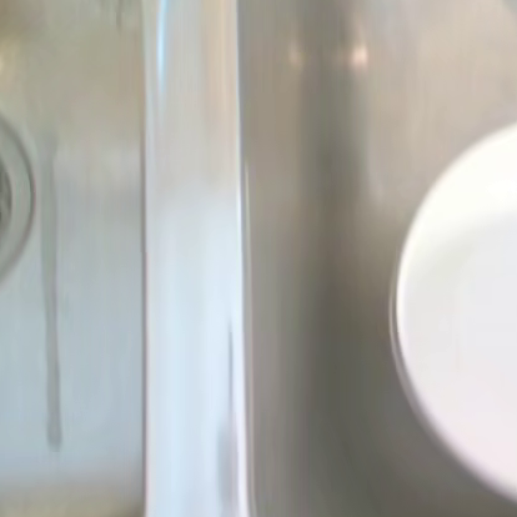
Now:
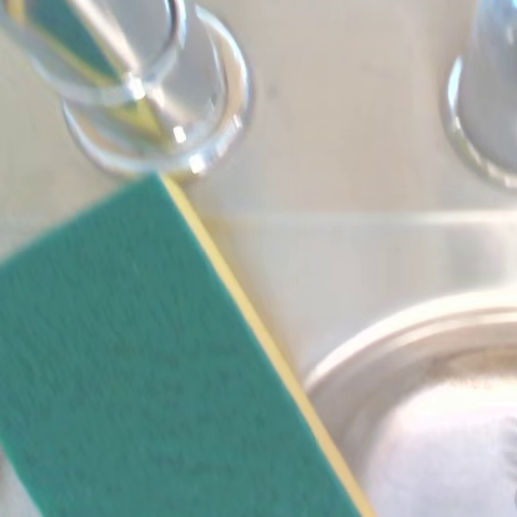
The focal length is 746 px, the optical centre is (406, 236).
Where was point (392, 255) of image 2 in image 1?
out of view
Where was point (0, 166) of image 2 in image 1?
out of view
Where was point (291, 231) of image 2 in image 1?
out of view
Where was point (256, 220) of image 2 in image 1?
out of view
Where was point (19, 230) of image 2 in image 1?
out of view
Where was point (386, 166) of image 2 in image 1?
out of view
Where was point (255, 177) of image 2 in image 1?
out of view
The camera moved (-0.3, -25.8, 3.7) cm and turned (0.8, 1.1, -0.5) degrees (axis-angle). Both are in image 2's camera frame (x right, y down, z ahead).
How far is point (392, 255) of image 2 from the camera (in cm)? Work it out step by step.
In image 1: out of view, so can't triangulate
Depth ≈ 40.8 cm
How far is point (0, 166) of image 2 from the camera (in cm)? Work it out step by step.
In image 1: out of view, so can't triangulate
Depth ≈ 40.5 cm
